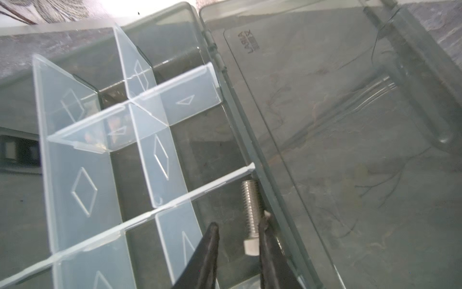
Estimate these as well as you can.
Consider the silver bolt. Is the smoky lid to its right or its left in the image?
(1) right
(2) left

1

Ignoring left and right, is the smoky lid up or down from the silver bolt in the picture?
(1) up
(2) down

1

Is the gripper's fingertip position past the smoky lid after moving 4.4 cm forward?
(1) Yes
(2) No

2

